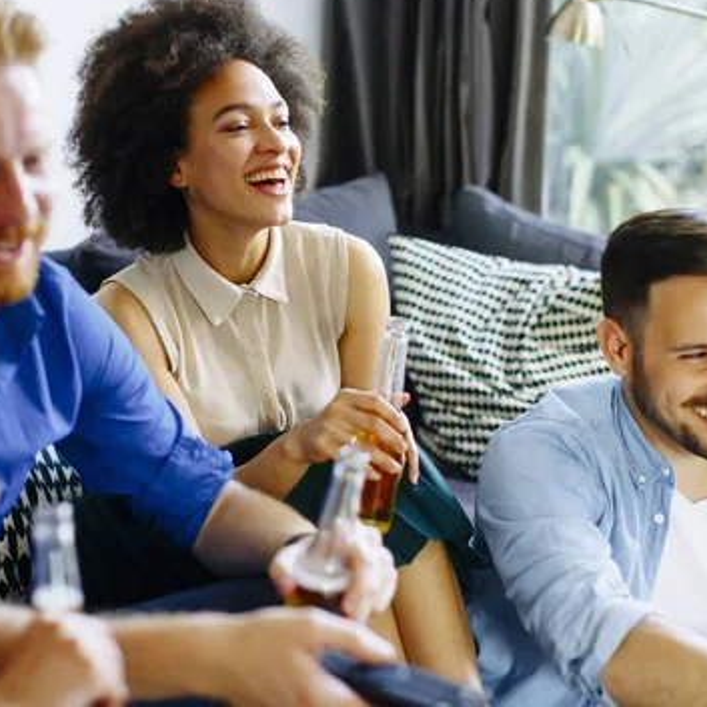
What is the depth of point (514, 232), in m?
2.957
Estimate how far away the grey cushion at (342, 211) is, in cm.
294.3
